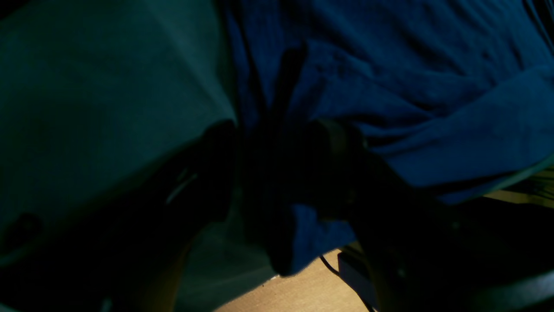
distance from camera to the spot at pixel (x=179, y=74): 9.7 cm
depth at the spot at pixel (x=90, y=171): 8.9 cm
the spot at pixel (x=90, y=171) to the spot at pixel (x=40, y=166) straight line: 1.5 cm
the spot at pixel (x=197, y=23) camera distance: 9.9 cm
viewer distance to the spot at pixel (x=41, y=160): 8.3 cm
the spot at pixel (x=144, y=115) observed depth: 9.4 cm
